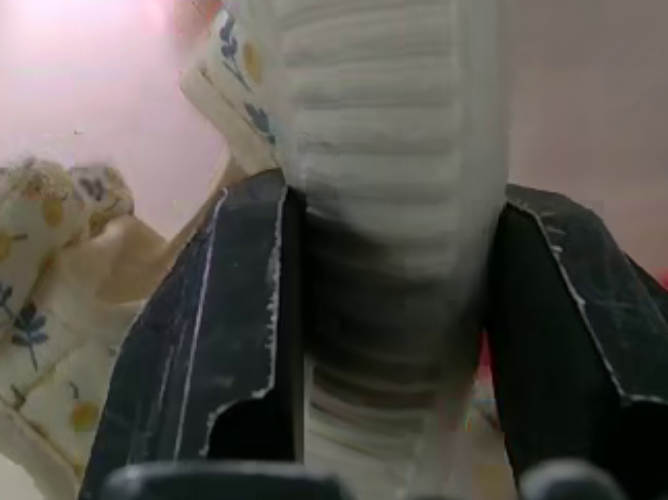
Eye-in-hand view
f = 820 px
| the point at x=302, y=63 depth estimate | 0.082 meters. |
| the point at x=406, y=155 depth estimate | 0.079 meters. |
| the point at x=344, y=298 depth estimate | 0.087 meters. |
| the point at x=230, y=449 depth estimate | 0.063 meters. |
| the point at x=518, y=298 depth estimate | 0.078 meters. |
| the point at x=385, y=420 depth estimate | 0.094 meters. |
